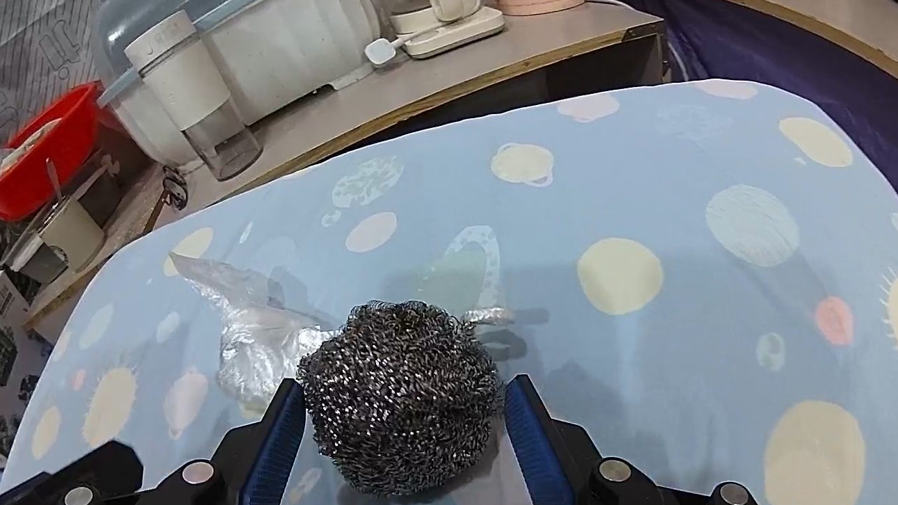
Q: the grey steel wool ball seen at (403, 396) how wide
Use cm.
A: about 5.5 cm
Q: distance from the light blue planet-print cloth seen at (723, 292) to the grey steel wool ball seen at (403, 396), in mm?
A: about 125 mm
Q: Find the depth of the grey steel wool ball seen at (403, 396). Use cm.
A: about 10.8 cm
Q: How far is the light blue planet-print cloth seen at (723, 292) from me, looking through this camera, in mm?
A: about 130 mm
